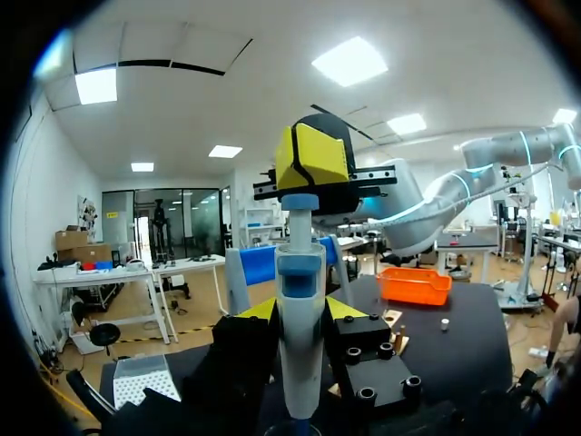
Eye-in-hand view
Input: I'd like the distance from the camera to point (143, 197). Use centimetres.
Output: 425.6 centimetres
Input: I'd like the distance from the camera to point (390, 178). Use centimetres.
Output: 16.1 centimetres
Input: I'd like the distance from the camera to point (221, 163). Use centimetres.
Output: 431.2 centimetres
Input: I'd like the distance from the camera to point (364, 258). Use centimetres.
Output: 438.4 centimetres
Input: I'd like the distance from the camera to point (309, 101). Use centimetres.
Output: 214.5 centimetres
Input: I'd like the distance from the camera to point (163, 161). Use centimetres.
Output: 341.1 centimetres
